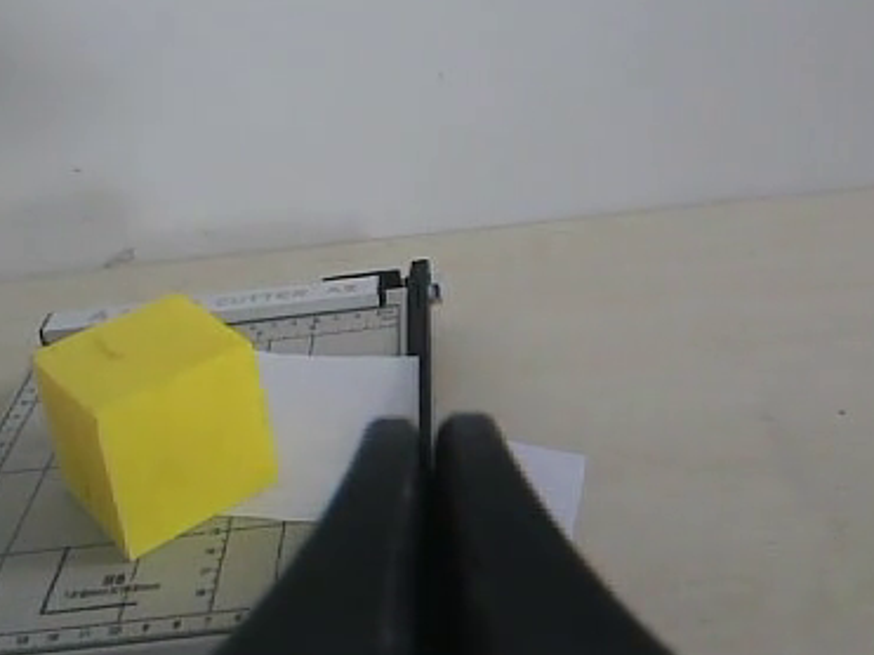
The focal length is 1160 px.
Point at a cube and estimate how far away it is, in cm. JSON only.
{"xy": [151, 401], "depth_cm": 39.6}
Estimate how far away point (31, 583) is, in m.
0.403
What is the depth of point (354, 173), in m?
0.699
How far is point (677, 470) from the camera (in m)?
0.475
